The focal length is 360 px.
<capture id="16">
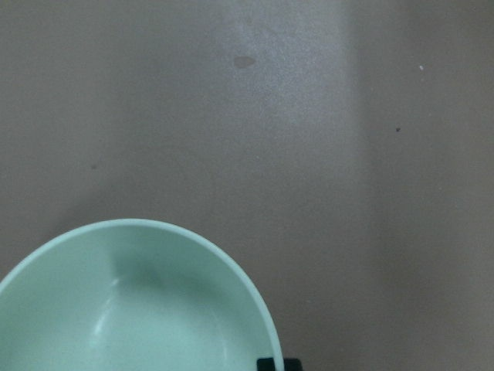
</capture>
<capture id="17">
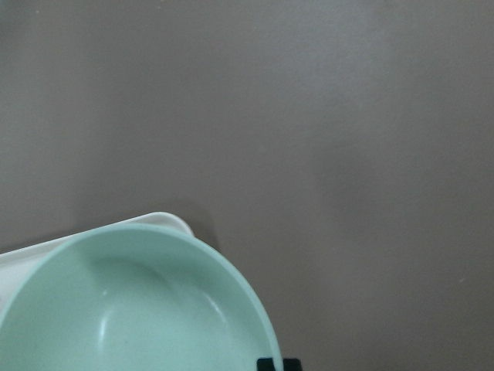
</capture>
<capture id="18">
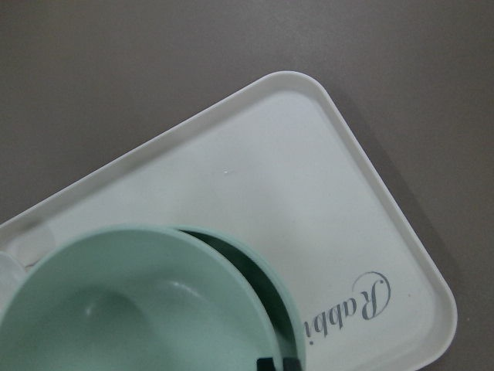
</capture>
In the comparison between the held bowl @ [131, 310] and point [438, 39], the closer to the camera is the held bowl @ [131, 310].
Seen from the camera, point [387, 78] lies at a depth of 0.264 metres.
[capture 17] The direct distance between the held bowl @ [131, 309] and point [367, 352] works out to 0.193 metres.
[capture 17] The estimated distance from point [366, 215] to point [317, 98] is 0.110 metres.
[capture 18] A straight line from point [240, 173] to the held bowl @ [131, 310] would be 0.121 metres long.
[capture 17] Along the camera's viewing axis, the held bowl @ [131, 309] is 0.199 metres out.
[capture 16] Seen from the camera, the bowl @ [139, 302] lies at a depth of 0.196 metres.
